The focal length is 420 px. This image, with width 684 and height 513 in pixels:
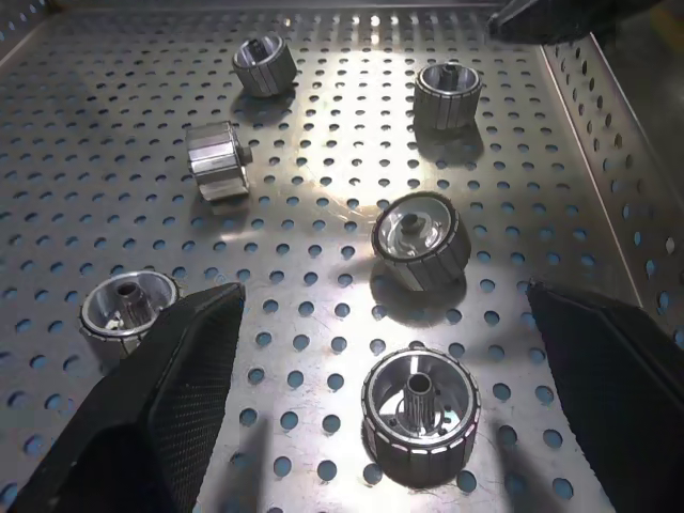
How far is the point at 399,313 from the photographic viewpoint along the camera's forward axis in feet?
0.57

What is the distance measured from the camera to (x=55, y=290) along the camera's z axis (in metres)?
0.19

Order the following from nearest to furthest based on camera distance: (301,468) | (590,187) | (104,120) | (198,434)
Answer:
(198,434)
(301,468)
(590,187)
(104,120)

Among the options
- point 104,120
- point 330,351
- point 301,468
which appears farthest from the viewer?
point 104,120

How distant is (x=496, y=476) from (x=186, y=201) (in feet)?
0.61

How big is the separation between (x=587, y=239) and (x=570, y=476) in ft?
0.34

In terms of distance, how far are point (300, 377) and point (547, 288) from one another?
0.10 meters

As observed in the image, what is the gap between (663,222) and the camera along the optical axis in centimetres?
16.2

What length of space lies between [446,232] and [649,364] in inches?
3.94

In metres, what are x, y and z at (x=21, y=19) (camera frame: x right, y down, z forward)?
(-0.267, -0.202, 0.344)

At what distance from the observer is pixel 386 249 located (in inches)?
6.68

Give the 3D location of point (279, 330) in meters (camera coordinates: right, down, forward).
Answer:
(-0.026, 0.029, 0.173)

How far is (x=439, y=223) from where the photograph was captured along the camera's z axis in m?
0.16

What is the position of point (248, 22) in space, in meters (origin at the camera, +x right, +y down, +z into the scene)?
(-0.075, -0.193, 0.335)

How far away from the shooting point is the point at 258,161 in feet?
0.78

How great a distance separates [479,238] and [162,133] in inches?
7.76

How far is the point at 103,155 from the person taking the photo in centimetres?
24.7

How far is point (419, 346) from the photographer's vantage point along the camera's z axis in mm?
165

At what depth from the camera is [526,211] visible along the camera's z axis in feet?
0.66

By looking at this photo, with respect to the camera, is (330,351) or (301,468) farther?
(330,351)

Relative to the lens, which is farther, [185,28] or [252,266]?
[185,28]

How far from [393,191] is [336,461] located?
0.431 ft
